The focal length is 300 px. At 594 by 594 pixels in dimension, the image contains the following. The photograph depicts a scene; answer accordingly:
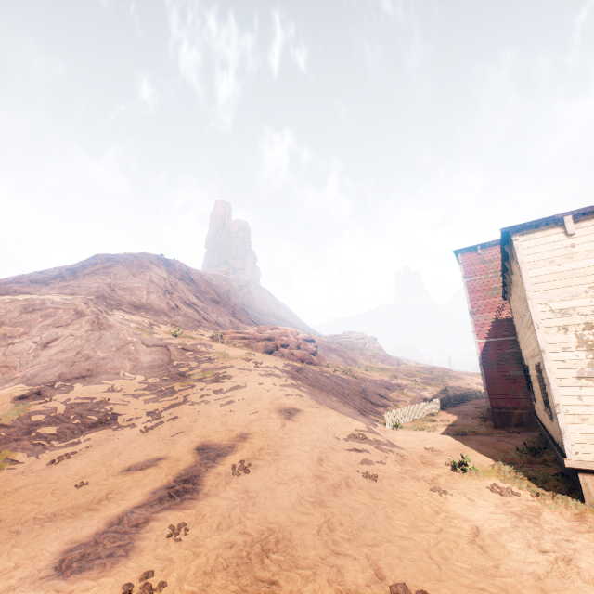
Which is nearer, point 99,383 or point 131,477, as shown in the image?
point 131,477

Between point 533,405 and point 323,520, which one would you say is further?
point 533,405

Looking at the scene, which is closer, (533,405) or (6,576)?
(6,576)

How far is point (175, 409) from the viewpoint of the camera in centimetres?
1367

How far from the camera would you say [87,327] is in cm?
2236

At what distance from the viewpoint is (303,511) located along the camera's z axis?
647 centimetres

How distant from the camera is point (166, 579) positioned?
15.3 feet

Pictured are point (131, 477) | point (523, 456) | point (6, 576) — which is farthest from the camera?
point (523, 456)

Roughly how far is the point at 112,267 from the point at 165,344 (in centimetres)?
2367

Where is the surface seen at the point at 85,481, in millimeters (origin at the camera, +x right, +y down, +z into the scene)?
(-6132, 5350, 8625)

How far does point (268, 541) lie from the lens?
5500 millimetres

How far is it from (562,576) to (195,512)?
6.69 metres

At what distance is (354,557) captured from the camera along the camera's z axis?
5.09 m

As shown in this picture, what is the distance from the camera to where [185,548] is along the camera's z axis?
5406mm

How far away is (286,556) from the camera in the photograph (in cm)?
510

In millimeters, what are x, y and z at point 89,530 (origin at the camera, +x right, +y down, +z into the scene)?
(-4324, 4866, 6191)

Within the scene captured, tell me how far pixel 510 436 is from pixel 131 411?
1835cm

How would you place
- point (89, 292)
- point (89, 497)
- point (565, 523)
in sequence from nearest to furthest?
point (565, 523) < point (89, 497) < point (89, 292)

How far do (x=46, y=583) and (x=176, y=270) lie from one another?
46.5 meters

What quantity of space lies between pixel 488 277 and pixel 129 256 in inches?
1730

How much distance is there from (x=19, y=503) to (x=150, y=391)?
838 centimetres

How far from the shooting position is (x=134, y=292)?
35438mm

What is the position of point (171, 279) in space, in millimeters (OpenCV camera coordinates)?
(-18287, -2497, 43188)
